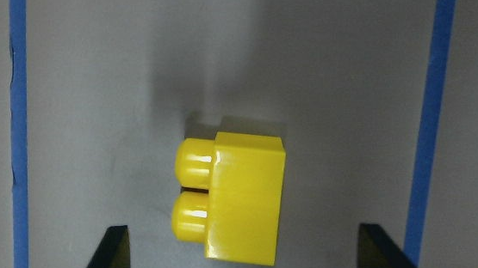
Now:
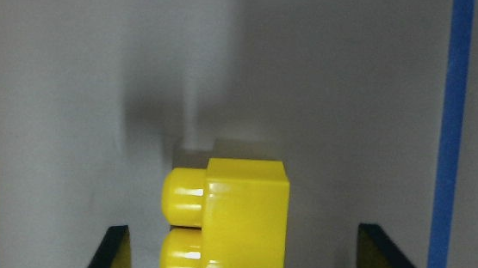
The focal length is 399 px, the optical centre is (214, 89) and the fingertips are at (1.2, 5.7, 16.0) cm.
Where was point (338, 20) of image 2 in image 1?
[335, 15]
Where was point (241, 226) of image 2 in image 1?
[242, 189]
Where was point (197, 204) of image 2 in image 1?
[206, 168]
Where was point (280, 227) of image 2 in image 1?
[276, 190]
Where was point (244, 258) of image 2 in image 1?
[243, 217]
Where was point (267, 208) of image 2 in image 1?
[265, 173]
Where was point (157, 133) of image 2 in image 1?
[173, 108]
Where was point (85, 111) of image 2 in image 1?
[112, 85]
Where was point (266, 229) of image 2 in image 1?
[263, 192]
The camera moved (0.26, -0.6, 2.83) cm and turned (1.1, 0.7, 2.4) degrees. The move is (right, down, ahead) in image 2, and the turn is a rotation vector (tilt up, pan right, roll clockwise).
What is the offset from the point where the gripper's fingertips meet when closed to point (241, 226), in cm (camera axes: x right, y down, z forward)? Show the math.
Same point in image 1: (242, 189)
Lens distortion: small
With the camera's turn undone = (242, 189) rotated by (-1.1, -0.7, -2.4) degrees = (242, 196)
Shift in y = 196 - 226 = -30 px
Pixels from centre = 196 - 89 = 107 px
Depth = (focal length * move down - pixels from centre * move ahead) / shift = (399 * (-0.6) - 107 * 2.83) / (-30) = (-239.4 - 302.81) / (-30) = -542.21 / (-30) = 18.1 cm
Right of the camera = (x - centre x) * depth / focal length = (241 - 214) * 18.1 / 399 = 1.2 cm
Down from the camera = (y - centre y) * depth / focal length = (226 - 89) * 18.1 / 399 = 6.2 cm
Offset = (right, down, depth) - fingertips = (1.2, 6.2, 18.1) - (1.2, 5.7, 16.0) = (0.0, 0.5, 2.1) cm
Would the fingertips close on that exact spot? no
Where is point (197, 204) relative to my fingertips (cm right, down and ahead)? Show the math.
Same point in image 1: (206, 168)
Lens distortion: small
With the camera's turn undone = (206, 168) rotated by (-1.1, -0.7, -2.4) degrees = (205, 176)
Shift in y = 176 - 204 = -28 px
Pixels from centre = 176 - 89 = 87 px
Depth = (focal length * move down - pixels from centre * move ahead) / shift = (399 * (-0.6) - 87 * 2.83) / (-28) = (-239.4 - 246.21) / (-28) = -485.61 / (-28) = 17.3 cm
Right of the camera = (x - centre x) * depth / focal length = (197 - 214) * 17.3 / 399 = -0.7 cm
Down from the camera = (y - centre y) * depth / focal length = (204 - 89) * 17.3 / 399 = 5.0 cm
Offset = (right, down, depth) - fingertips = (-0.7, 5.0, 17.3) - (1.2, 5.7, 16.0) = (-1.9, -0.7, 1.3) cm
Would the fingertips close on that exact spot? maybe
